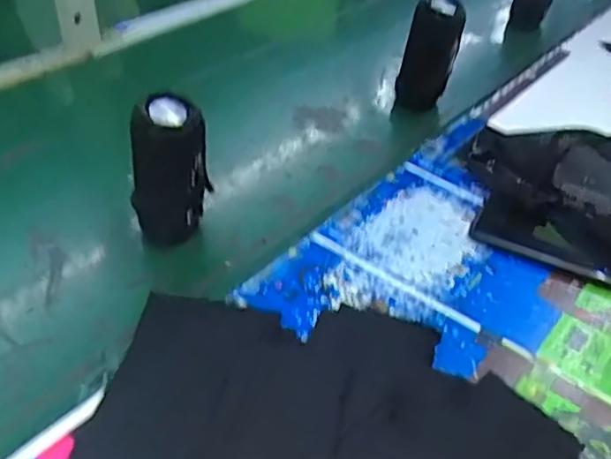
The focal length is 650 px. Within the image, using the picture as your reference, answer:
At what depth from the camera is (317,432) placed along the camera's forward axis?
0.440m

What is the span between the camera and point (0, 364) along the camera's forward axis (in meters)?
0.524

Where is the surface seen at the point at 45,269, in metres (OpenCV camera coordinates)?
(-0.241, 0.037, 0.604)

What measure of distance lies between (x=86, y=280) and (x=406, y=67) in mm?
485

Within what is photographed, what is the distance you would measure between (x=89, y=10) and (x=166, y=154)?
1.343ft

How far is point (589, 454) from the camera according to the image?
1.582 feet

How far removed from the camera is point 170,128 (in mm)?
549

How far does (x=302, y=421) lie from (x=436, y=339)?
13.1 cm

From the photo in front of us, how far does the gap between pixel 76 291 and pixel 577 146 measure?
1.751 ft

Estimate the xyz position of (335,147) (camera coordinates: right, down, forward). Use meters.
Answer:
(0.035, -0.096, 0.762)

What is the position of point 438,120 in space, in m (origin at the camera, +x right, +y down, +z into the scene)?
(0.177, -0.145, 0.865)

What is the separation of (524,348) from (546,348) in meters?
0.019

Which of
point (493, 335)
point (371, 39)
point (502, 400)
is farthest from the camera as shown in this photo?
point (371, 39)

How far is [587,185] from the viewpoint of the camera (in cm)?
69.0

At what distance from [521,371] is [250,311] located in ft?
0.753

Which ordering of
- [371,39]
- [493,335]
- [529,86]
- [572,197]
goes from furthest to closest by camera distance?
1. [371,39]
2. [529,86]
3. [572,197]
4. [493,335]

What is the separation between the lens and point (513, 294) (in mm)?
605

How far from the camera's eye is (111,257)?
0.622 m

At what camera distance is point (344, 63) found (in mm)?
1197

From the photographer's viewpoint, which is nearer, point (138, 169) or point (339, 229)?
point (138, 169)

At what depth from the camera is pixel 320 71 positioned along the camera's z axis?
1.279m

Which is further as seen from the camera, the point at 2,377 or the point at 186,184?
the point at 186,184

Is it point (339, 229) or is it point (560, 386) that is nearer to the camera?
point (560, 386)
